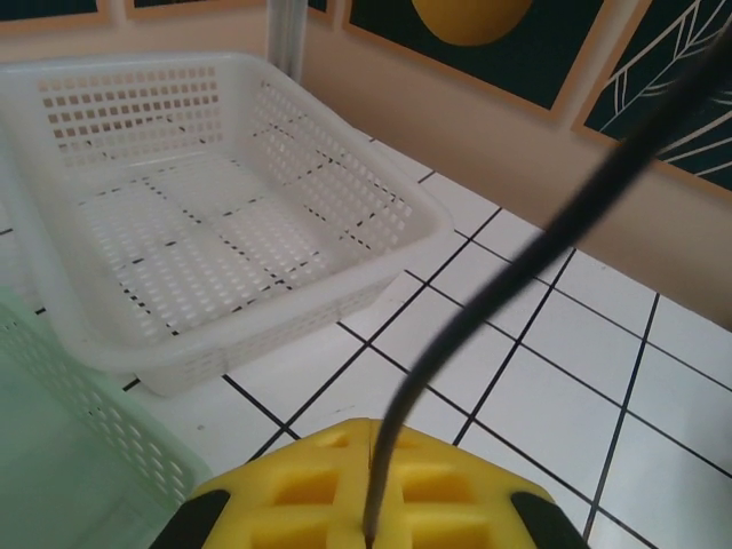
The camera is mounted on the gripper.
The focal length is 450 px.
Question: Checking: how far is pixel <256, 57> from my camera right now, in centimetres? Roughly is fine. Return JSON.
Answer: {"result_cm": 49}

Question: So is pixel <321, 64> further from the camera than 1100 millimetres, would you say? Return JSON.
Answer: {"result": false}

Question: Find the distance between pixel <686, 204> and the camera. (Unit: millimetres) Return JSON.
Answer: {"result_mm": 497}

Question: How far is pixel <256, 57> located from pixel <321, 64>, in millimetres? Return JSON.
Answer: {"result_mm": 233}

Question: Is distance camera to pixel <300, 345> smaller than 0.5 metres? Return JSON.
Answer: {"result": true}

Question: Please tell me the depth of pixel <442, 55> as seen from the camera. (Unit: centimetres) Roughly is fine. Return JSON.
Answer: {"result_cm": 58}

